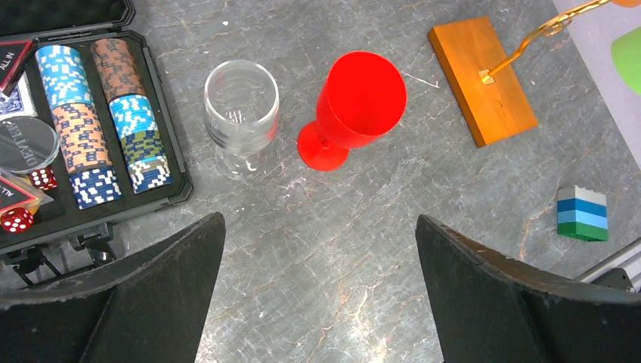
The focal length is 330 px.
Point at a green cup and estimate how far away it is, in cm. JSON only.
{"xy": [626, 45], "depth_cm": 38.5}
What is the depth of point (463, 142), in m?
0.522
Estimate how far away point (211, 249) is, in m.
0.131
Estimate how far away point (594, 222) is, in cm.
51.4
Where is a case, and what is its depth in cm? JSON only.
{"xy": [69, 23], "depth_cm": 35.7}
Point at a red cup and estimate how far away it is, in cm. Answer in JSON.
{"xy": [361, 105], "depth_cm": 36.6}
